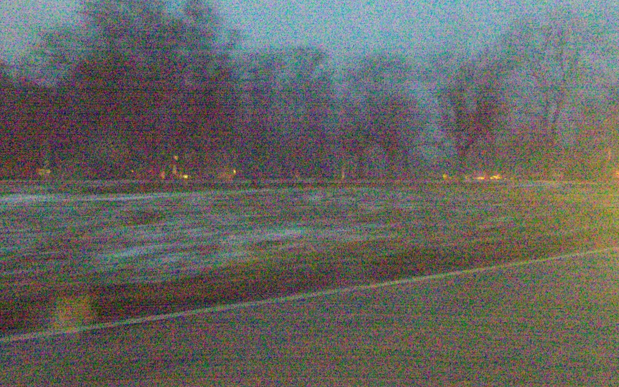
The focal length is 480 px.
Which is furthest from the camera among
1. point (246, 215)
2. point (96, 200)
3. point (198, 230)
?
point (96, 200)

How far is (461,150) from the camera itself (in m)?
31.8

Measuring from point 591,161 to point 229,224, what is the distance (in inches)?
1936

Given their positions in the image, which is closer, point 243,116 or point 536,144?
point 243,116

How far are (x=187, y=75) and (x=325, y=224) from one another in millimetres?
14029

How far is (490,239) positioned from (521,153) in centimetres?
4219

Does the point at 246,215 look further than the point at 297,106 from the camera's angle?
No

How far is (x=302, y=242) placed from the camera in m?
7.78

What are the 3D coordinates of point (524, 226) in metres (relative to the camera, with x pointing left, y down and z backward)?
(-4.70, 0.69, -10.76)

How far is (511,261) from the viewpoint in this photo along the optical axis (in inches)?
298

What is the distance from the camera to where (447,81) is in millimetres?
27955

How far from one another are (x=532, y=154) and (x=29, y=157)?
210 feet

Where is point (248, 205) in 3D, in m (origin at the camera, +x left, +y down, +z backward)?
(1.66, 0.31, -12.93)

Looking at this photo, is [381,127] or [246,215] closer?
[246,215]

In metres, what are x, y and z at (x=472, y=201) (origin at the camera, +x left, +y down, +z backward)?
(-5.03, 0.24, -15.13)

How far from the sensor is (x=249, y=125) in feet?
98.0

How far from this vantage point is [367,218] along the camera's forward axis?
443 inches

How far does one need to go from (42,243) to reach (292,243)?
390 centimetres

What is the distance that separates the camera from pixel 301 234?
8.61 m

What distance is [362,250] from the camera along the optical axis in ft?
25.3

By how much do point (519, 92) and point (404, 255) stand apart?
23.5 metres

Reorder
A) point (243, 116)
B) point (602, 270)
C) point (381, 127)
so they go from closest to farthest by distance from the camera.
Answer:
1. point (602, 270)
2. point (243, 116)
3. point (381, 127)

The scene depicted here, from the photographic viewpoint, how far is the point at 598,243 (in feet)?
31.2
